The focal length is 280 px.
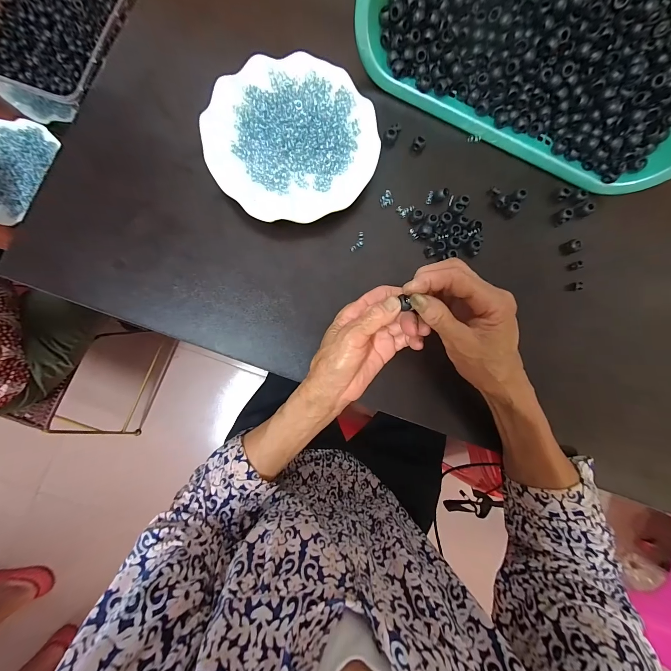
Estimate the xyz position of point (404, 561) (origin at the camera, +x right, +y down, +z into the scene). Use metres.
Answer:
(0.065, 0.212, 0.265)

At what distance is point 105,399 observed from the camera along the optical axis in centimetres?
89.6

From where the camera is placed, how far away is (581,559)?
0.27 metres

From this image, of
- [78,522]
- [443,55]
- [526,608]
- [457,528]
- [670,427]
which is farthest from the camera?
[78,522]

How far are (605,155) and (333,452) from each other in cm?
51.2

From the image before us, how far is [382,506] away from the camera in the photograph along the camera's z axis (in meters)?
0.35

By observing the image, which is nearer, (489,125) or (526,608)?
(526,608)

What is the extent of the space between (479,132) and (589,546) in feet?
1.49

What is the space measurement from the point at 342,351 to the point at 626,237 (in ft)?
1.41

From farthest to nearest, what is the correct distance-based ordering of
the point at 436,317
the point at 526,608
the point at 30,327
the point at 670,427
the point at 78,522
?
the point at 78,522, the point at 30,327, the point at 670,427, the point at 526,608, the point at 436,317

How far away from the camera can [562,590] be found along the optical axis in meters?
0.26

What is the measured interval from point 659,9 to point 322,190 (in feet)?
1.20

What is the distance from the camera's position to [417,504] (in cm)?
51.4

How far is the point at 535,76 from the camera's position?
12.41 inches

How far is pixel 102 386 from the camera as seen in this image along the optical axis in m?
0.88

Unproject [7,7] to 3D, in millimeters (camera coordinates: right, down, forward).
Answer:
(-538, -538, 464)

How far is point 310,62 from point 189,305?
11.72 inches

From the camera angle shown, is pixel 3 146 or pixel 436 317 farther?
pixel 3 146

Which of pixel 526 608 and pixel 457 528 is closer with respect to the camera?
pixel 526 608

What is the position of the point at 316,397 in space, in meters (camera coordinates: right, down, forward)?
(-0.018, 0.059, 0.269)

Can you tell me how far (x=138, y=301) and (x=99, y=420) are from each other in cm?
84.6

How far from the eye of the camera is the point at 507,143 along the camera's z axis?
0.34 m

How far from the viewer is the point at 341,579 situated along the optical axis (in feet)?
0.74
